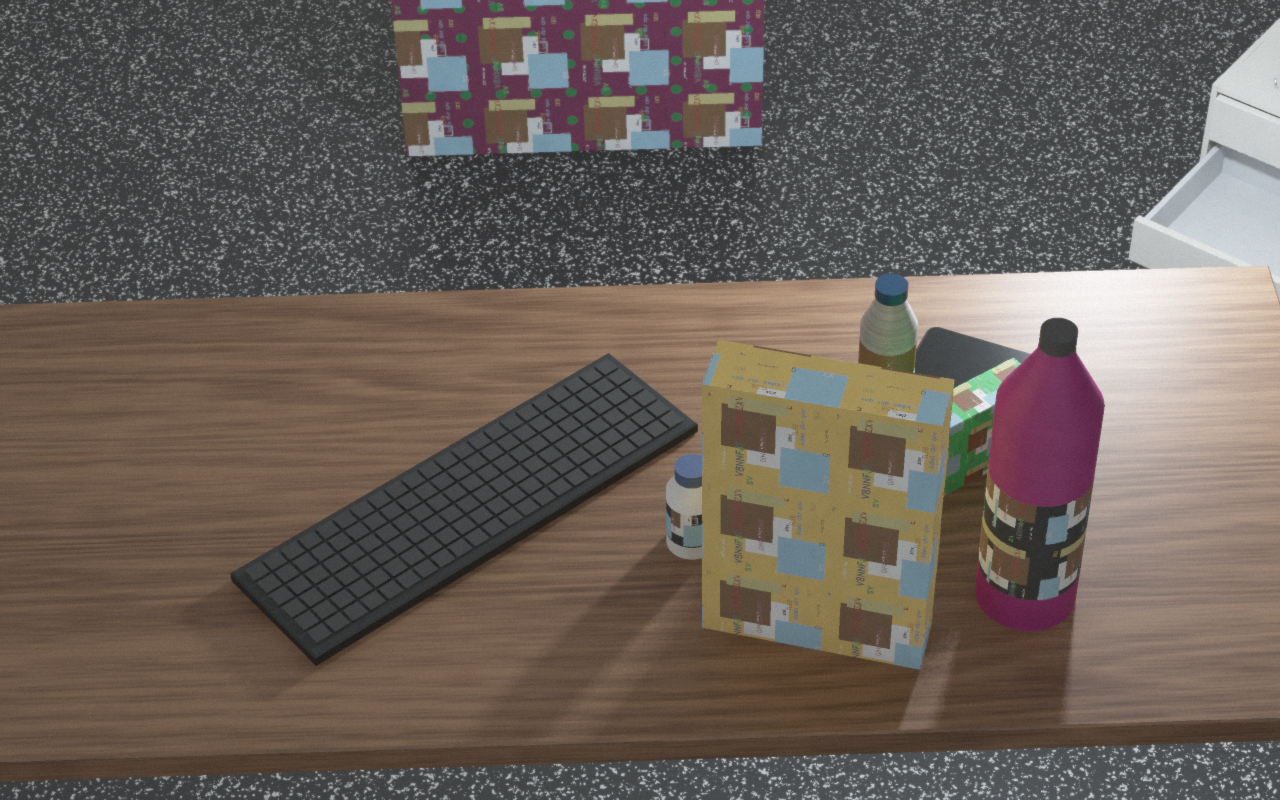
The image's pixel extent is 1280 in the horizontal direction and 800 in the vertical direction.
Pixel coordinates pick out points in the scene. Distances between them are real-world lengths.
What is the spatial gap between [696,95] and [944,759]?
1287 mm

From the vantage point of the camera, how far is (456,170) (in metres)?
4.13

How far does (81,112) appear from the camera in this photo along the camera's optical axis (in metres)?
4.26

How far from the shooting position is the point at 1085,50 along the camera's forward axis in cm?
433.7

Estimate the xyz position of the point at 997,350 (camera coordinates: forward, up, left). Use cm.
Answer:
(246.4, 4.7, -34.2)

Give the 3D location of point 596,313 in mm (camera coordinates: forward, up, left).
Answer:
(2525, 85, 43)

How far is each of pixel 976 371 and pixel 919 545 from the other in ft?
1.30

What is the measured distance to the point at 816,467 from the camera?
6.745 feet

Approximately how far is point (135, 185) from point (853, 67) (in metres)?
1.20

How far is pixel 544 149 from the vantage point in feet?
13.63

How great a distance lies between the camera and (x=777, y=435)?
204.3 cm

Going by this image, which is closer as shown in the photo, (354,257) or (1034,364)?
(1034,364)

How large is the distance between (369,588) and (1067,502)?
0.61 meters

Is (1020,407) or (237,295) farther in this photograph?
(237,295)

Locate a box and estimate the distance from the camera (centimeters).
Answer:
[822,501], 208.1 centimeters

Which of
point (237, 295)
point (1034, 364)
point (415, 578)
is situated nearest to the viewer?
point (1034, 364)

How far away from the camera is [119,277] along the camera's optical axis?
3958mm

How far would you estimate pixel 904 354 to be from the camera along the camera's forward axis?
2.34m
